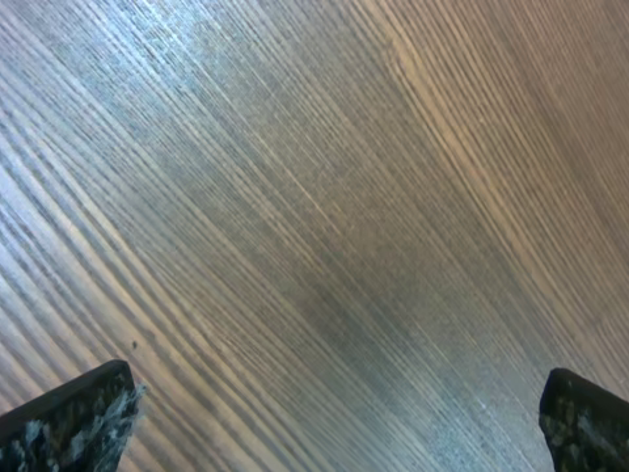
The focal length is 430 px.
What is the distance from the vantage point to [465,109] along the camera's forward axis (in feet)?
0.58

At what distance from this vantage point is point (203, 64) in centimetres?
16.1

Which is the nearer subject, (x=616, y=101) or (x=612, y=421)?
(x=612, y=421)

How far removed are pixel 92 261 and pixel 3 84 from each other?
0.220ft

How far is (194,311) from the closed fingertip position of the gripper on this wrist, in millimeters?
93

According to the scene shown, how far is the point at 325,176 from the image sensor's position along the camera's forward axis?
0.564 ft

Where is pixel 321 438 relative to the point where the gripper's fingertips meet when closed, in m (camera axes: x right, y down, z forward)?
(-0.002, 0.055, 0.091)

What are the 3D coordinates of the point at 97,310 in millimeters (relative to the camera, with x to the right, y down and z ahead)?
(-82, 28, 166)

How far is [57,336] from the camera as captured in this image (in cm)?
16.5

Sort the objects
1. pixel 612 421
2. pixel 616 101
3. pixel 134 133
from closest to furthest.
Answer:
pixel 612 421 < pixel 134 133 < pixel 616 101

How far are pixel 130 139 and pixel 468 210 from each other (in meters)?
0.14

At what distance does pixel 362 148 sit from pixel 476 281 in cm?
7.9

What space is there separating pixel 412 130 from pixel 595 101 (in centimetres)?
9.1

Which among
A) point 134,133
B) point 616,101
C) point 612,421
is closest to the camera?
point 612,421

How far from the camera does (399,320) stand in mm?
184

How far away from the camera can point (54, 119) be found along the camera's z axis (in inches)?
6.14

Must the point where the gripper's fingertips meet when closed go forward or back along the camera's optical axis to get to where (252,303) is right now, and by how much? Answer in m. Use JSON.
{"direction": "forward", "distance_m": 0.079}

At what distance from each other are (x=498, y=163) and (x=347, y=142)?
0.225 ft

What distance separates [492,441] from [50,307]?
0.659ft

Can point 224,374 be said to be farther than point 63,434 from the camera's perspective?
Yes

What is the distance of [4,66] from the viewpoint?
152mm

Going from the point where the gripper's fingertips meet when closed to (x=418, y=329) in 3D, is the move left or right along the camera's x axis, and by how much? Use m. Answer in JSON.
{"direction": "right", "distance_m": 0.041}

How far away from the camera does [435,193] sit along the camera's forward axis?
180mm

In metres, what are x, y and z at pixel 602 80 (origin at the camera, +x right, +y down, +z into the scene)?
(0.132, -0.071, 0.185)

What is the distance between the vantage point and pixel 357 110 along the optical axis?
171mm

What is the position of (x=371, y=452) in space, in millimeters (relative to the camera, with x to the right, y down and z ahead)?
(26, 98, 190)

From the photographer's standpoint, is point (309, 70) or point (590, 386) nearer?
point (590, 386)
